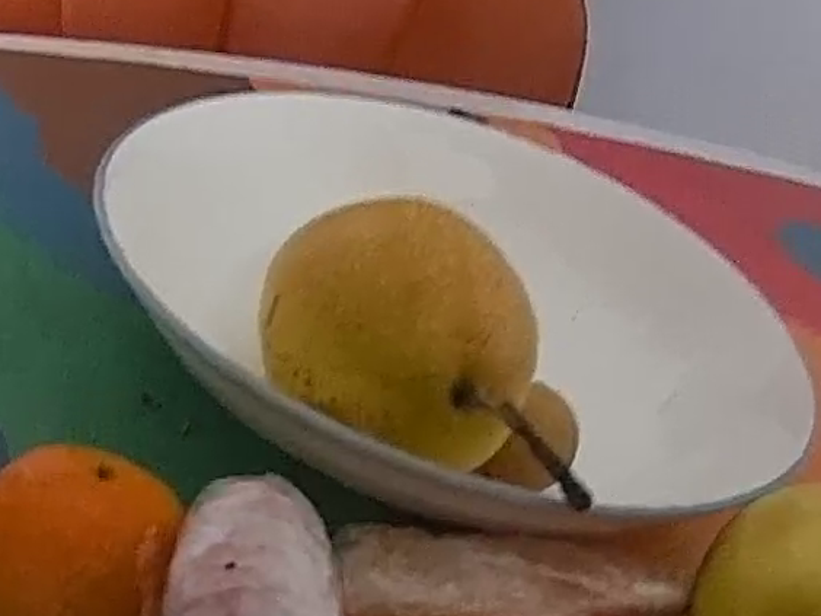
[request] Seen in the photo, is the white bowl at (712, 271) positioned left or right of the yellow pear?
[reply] right
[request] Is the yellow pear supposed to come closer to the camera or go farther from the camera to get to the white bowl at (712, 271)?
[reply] farther
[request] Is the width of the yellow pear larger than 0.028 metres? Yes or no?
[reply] yes
